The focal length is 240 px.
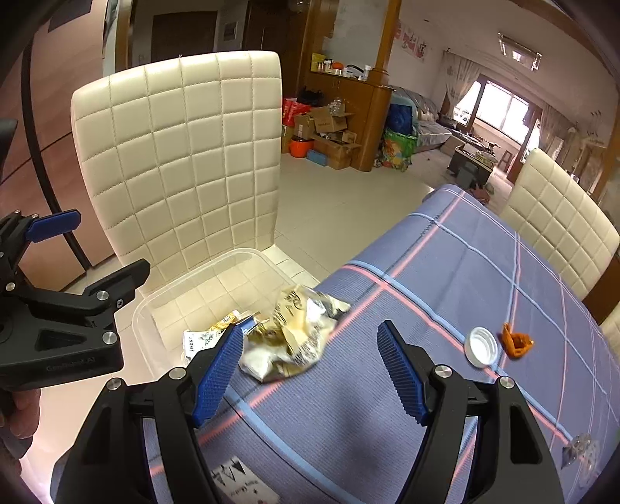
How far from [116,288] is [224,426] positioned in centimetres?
10.9

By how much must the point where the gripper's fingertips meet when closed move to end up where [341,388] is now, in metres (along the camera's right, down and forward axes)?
(0.022, 0.052, 0.024)

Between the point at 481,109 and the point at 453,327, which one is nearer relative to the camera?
the point at 453,327

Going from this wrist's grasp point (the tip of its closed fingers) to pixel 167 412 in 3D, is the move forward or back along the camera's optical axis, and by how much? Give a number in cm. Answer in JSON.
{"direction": "back", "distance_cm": 7.7}

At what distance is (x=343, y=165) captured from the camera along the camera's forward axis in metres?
2.116

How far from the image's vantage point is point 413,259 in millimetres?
253

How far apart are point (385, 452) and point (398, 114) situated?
2.748 metres

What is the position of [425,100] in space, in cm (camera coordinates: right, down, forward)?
(237.0, -334.9, 362.3)

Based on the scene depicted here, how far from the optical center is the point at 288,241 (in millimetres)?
1370

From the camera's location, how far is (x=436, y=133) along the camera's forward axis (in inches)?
117.15

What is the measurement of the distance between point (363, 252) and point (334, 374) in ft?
0.484

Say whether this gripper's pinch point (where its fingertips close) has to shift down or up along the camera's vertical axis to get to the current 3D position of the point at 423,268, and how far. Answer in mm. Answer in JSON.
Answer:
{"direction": "up", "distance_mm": 31}

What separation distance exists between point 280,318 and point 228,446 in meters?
0.097

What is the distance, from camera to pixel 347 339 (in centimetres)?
18.1

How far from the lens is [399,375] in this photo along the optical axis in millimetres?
85

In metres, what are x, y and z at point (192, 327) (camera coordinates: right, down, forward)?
(-0.264, 0.142, 0.475)

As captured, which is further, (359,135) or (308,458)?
(359,135)

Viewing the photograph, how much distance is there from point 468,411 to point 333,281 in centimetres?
17.6

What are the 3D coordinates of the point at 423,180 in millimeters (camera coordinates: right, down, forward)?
(1267, -925, 2325)

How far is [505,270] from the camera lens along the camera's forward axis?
27.2cm

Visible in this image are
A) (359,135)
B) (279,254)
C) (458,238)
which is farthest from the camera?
(359,135)

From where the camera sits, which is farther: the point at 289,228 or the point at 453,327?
the point at 289,228

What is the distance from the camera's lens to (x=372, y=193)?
189.0 centimetres

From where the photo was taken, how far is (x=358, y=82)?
5.387 feet

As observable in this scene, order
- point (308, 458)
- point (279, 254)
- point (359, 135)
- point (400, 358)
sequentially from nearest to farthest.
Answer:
point (400, 358), point (308, 458), point (279, 254), point (359, 135)

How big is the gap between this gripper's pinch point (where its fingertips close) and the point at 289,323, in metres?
0.029

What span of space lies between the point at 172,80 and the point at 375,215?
1592mm
